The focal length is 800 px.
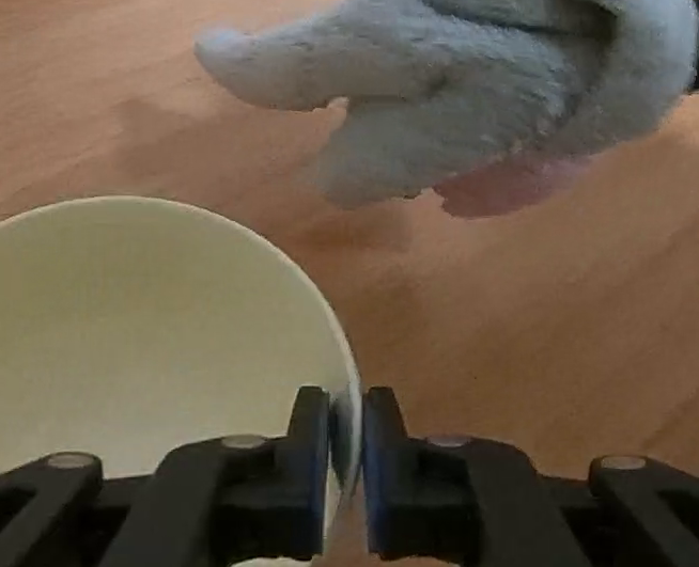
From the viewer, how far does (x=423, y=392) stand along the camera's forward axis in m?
0.247

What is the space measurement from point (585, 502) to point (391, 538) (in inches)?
0.98

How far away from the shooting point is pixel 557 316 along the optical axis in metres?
0.269

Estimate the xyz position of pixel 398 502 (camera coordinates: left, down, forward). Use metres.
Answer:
(-0.006, 0.028, 0.099)

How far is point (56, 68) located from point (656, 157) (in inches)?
9.70

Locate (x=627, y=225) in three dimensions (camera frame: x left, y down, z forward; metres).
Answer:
(-0.107, -0.021, 0.295)

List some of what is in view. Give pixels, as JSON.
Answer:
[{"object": "pale bowl", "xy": [48, 333]}, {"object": "cloth", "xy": [454, 77]}]

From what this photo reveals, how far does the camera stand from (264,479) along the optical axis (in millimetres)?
102

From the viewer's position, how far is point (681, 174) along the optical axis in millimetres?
315

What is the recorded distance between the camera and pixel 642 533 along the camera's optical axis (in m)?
0.079

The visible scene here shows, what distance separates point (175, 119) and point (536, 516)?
23.4 cm

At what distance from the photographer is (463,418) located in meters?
0.245

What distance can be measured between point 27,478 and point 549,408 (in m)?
0.193

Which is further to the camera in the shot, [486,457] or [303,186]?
[303,186]

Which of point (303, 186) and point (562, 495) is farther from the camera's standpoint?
point (303, 186)

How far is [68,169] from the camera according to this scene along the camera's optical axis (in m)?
0.266

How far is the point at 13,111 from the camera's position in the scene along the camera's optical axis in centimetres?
27.4

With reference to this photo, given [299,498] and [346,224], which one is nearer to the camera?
[299,498]
